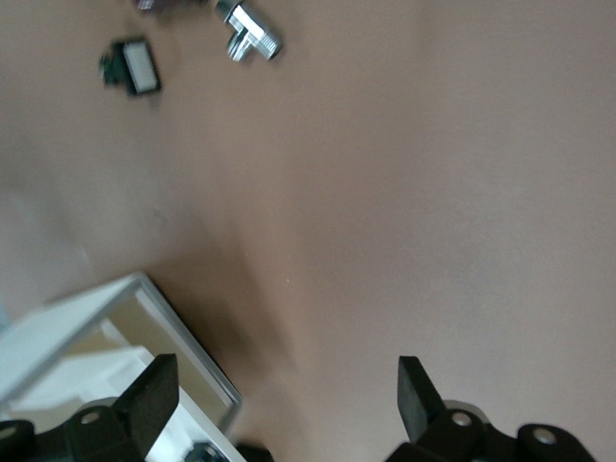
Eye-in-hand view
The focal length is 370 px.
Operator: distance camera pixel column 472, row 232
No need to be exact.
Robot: 338 mm
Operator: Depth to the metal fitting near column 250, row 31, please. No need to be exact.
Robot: 301 mm
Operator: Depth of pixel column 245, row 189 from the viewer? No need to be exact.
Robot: 404 mm
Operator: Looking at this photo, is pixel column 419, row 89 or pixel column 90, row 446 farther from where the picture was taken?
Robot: Pixel column 419, row 89
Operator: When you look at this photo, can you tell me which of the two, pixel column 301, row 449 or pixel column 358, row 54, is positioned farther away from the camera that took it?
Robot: Pixel column 301, row 449
